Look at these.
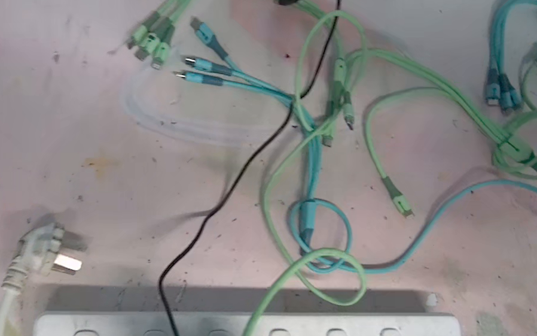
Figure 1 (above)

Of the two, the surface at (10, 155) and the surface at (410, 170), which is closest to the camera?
surface at (10, 155)
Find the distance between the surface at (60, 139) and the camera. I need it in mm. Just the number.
279
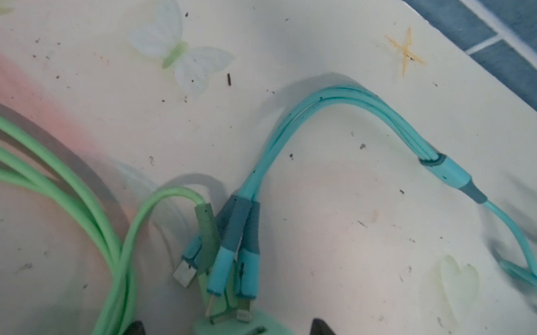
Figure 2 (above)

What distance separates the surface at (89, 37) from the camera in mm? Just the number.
101
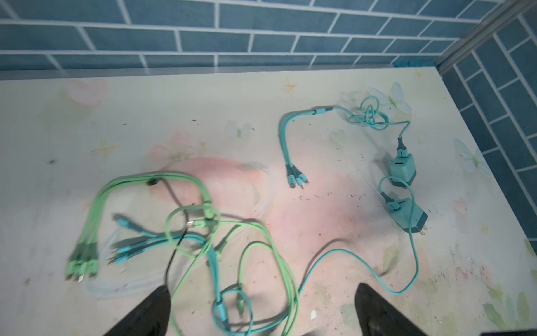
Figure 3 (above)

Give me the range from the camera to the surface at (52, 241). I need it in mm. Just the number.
226
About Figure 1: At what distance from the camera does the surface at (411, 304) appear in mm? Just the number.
344
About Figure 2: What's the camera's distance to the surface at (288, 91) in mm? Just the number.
143
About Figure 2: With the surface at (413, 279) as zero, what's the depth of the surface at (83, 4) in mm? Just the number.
-58
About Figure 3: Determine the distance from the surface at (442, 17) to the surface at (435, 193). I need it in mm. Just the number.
353
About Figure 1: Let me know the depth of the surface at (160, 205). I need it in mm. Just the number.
291
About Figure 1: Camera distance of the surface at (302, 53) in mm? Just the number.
380
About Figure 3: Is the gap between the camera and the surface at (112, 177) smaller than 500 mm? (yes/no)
Yes
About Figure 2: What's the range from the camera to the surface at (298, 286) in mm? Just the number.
125
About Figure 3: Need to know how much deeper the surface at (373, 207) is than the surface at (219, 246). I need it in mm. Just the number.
79
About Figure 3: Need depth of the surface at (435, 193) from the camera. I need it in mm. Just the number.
391
